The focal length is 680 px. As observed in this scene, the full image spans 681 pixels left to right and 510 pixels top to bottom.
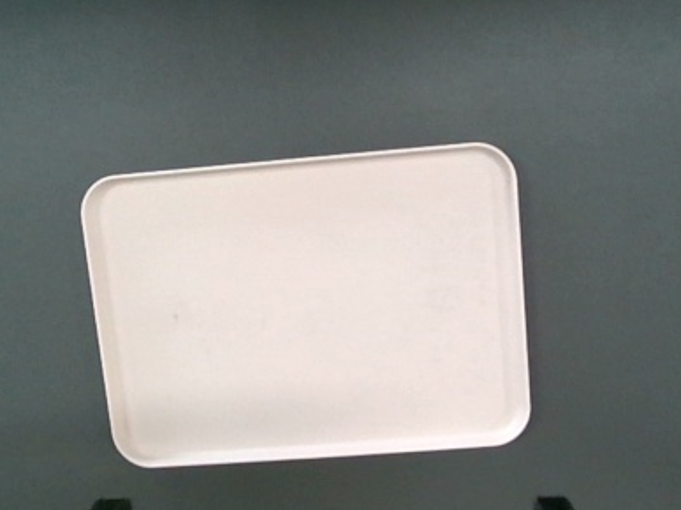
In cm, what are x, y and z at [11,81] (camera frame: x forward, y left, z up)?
(60.7, 28.7, 15.1)

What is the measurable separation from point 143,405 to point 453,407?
0.928 feet

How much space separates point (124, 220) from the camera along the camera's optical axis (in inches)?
24.01

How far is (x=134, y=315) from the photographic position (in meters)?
0.618

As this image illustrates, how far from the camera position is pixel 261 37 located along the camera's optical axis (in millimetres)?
586

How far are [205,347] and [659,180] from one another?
0.424m

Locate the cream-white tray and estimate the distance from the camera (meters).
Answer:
(310,303), 0.603 meters

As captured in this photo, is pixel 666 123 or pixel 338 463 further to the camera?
pixel 338 463

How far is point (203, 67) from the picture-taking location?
592mm

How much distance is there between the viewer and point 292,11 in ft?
1.910

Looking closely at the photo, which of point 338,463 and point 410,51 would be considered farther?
point 338,463

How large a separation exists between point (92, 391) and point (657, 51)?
22.83 inches

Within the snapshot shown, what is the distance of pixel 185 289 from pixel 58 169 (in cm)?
15.3

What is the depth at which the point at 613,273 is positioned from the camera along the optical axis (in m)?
0.581

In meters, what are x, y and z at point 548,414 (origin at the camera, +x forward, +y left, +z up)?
(0.597, -0.187, -0.143)

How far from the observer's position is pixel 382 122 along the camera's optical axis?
1.917ft

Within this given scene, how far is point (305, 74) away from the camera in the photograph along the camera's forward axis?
0.586 m
